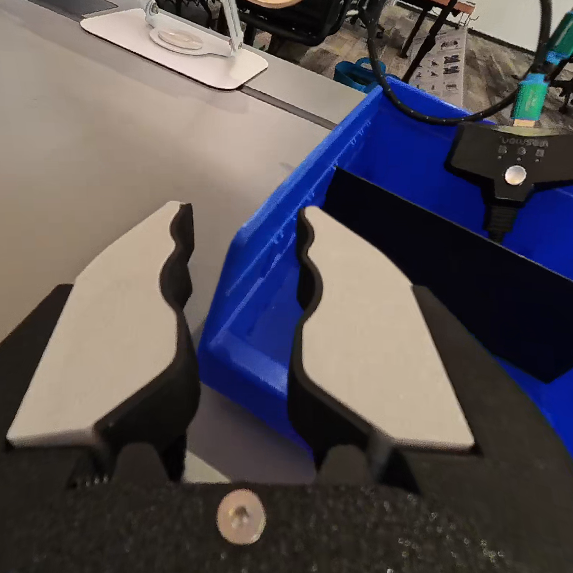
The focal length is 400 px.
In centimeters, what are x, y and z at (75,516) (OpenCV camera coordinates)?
(-2.6, 2.8, 5.0)

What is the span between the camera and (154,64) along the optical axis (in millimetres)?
445

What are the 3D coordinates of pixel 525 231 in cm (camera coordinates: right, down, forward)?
(20.8, -5.4, 37.4)

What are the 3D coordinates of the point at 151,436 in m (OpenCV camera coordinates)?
(-0.024, 0.025, 0.070)

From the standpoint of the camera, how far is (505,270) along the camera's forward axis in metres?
0.256

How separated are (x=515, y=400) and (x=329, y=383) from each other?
0.032 m

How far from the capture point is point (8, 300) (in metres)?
0.203

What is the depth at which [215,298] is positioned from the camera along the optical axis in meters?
0.157

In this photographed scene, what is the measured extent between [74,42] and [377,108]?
0.363 metres

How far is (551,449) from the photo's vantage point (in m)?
0.069

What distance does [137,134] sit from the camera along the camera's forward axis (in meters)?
0.339

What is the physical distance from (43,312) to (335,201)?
21.6 centimetres

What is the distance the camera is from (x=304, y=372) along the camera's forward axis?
0.247 ft

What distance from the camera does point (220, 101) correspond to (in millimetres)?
431

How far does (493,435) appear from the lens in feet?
0.229
